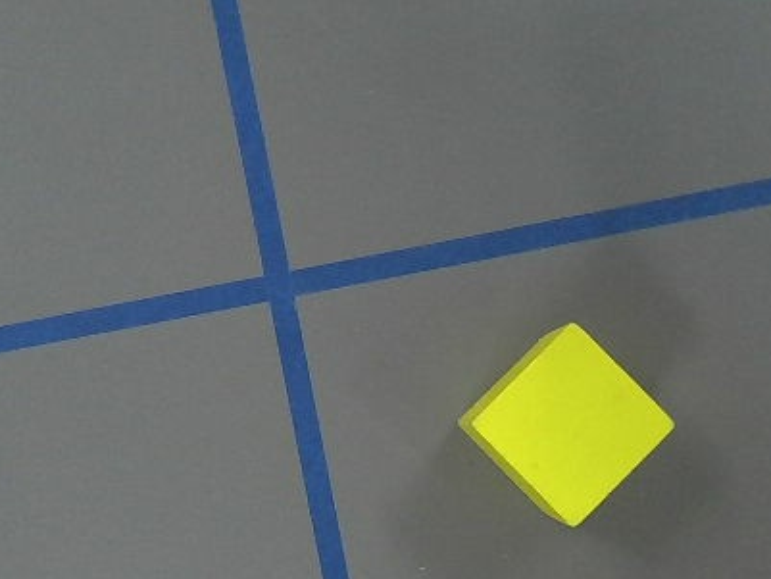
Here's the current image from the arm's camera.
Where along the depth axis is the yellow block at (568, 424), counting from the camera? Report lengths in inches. 11.7
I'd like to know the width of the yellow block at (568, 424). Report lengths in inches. 2.0
